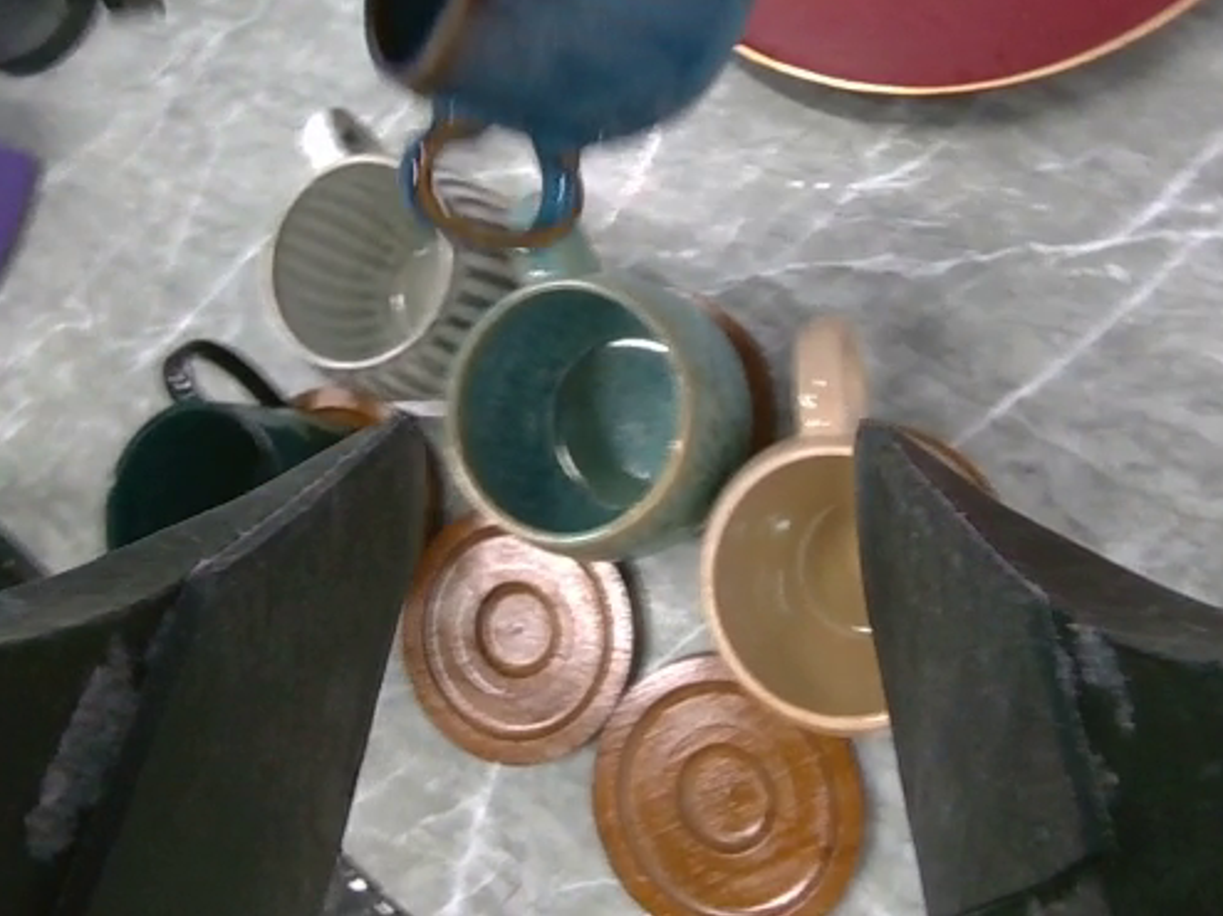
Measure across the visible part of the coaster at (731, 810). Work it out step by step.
True span ≈ 10.8 cm
Edges: (595, 787), (862, 787)
Span in pixels = 862 − 595 = 267 px
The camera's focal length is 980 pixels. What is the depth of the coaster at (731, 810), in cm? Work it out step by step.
Depth = focal length × true span / span in pixels = 980 × 10.8 / 267 = 39.6 cm
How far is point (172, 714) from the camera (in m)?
0.078
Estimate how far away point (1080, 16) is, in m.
0.389
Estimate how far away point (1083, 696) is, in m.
0.067
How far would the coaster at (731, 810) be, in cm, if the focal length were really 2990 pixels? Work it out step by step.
Depth = focal length × true span / span in pixels = 2990 × 10.8 / 267 = 120.9 cm
